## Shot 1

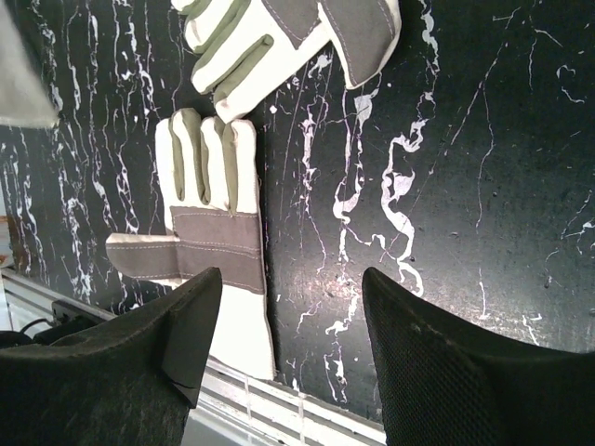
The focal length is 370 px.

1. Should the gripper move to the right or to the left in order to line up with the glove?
Left.
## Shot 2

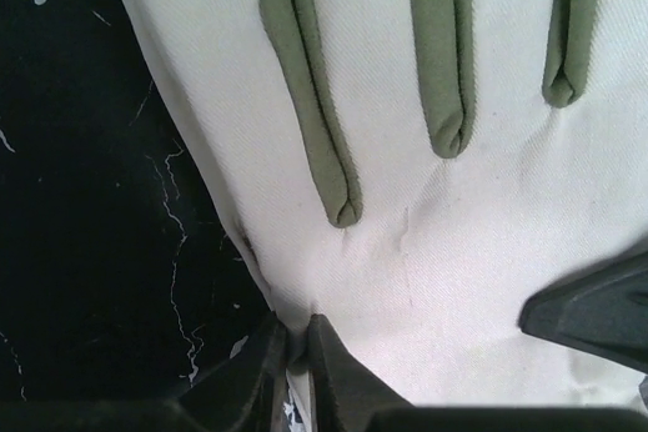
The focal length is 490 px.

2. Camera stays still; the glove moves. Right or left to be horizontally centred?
Left.
